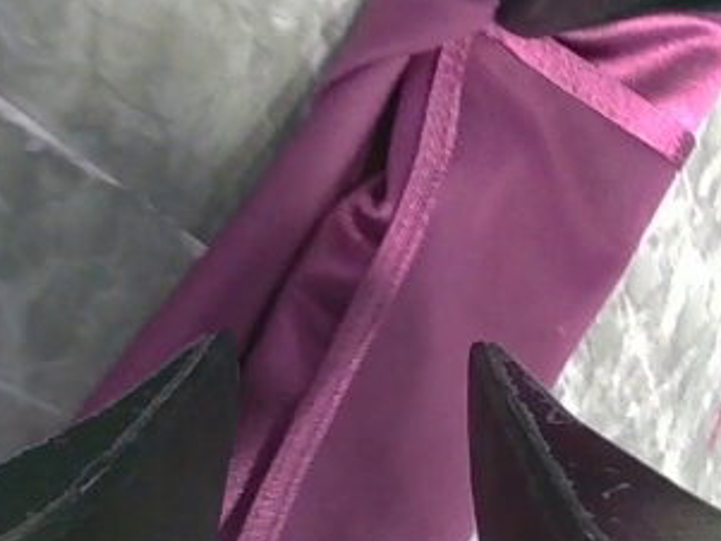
1. Compute the norm of the vector from the point at (561, 171) to the point at (87, 341).
a. 15 centimeters b. 7 centimeters c. 10 centimeters
c. 10 centimeters
2. Compute the norm of the vector from the point at (712, 408) to the point at (307, 460).
a. 8 centimeters b. 16 centimeters c. 4 centimeters
b. 16 centimeters
3. Compute the norm of the vector from the point at (571, 82) to the point at (389, 494).
a. 15 centimeters b. 9 centimeters
b. 9 centimeters
4. Compute the depth of the point at (87, 341) in camera coordinates.
a. 15 centimeters b. 29 centimeters
a. 15 centimeters
5. The point at (389, 494) — depth?
a. 18 centimeters b. 6 centimeters c. 29 centimeters d. 11 centimeters
a. 18 centimeters
6. Range to the point at (561, 171)?
a. 20 centimeters b. 10 centimeters
a. 20 centimeters
7. The point at (571, 82) — depth?
a. 78 centimeters b. 20 centimeters c. 10 centimeters d. 39 centimeters
b. 20 centimeters
8. Which of the point at (307, 460) and the point at (489, 123) is the camera farther from?
a. the point at (307, 460) b. the point at (489, 123)
b. the point at (489, 123)
